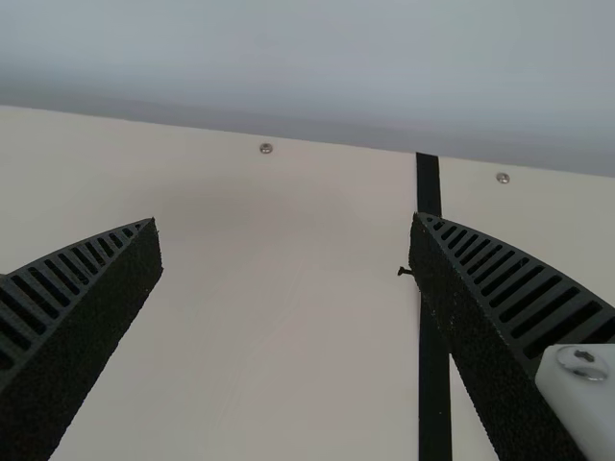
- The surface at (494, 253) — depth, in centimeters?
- 9.4 cm
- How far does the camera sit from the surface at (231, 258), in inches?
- 13.9 in
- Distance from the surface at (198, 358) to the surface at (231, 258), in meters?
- 0.092 m
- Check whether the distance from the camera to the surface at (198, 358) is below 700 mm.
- Yep
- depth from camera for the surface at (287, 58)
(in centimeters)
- 39.4 cm
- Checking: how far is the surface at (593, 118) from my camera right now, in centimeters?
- 40.0 cm
